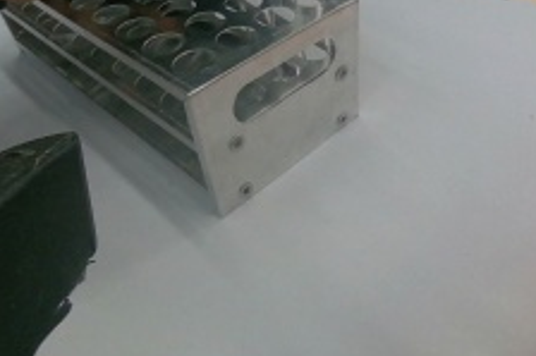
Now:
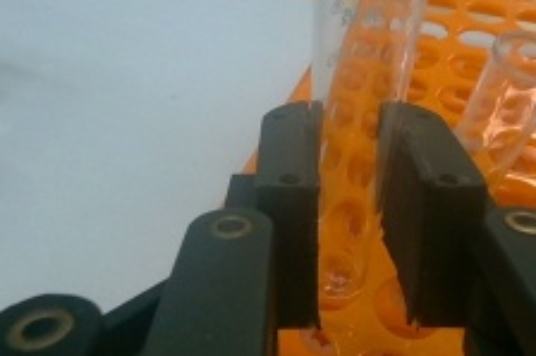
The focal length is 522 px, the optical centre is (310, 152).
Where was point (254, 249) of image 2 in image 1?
on the gripper
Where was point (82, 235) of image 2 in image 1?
[461, 226]
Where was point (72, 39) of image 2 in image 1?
[426, 47]
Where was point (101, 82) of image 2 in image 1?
[459, 91]
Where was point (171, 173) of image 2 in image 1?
out of view
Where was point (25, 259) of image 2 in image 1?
[414, 234]
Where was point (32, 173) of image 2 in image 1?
[409, 160]
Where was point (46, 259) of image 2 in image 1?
[433, 239]
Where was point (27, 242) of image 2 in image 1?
[414, 220]
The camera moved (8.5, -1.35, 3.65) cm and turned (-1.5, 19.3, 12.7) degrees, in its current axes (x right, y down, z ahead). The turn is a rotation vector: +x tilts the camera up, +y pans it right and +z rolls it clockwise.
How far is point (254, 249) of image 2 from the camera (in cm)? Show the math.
In image 1: it moves with the camera, so can't triangulate
Estimated depth ≈ 6.7 cm
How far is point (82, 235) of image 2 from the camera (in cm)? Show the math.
In image 1: (461, 226)
Lens distortion: small
With the camera's turn undone = (461, 226) rotated by (1.5, -19.3, -12.7) degrees = (293, 195)
Disparity in x = 293 - 82 = 211 px
Pixels from centre = 293 - 310 = -17 px
Depth = (focal length · move right - pixels from centre · move ahead) / disparity = (522 · 8.5 - (-17) · 3.65) / 211 = (4437 - (-62.05)) / 211 = 4499.05 / 211 = 21.3 cm
